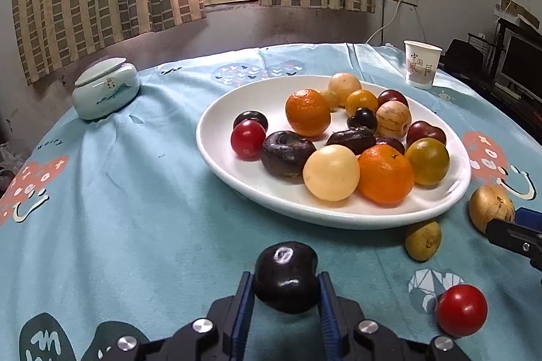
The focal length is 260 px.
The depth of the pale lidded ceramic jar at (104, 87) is 30.6 centimetres.
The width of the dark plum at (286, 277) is 2.9 centimetres.
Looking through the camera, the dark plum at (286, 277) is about 10.8 centimetres away.
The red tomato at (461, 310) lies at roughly 10.7 centimetres from the camera.
